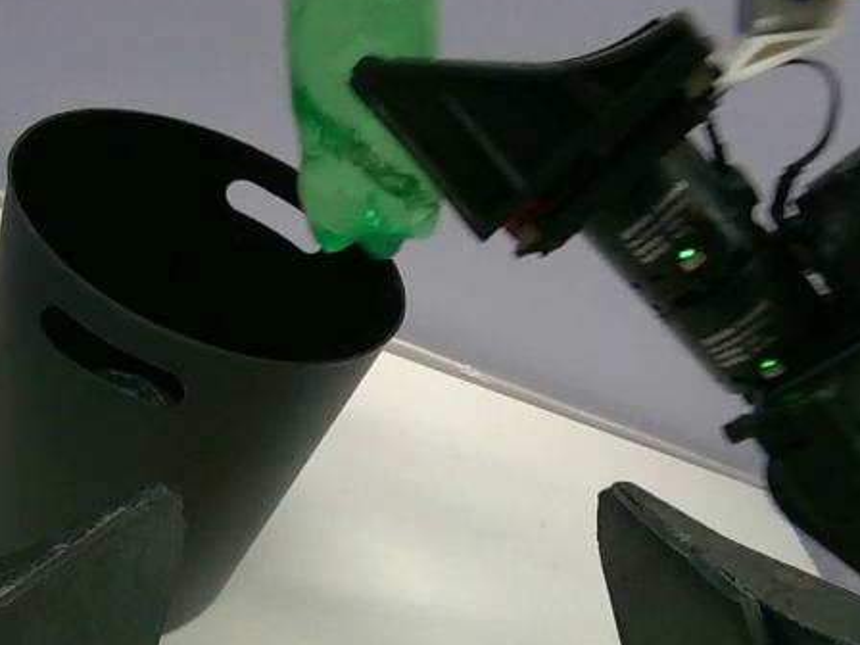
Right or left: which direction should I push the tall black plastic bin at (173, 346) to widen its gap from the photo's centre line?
left
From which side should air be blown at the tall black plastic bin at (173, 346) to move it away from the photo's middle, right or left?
right
